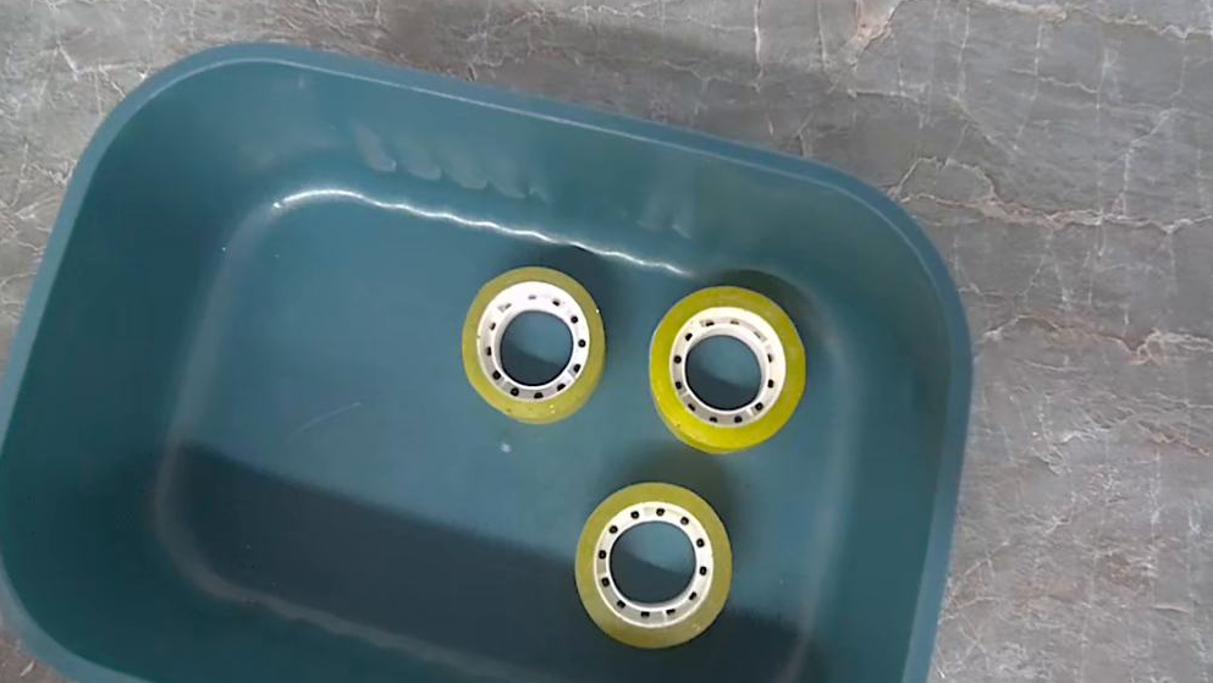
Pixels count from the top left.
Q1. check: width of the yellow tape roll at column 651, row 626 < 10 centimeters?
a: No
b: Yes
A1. b

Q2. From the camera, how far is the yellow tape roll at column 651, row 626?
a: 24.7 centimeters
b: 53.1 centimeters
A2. a

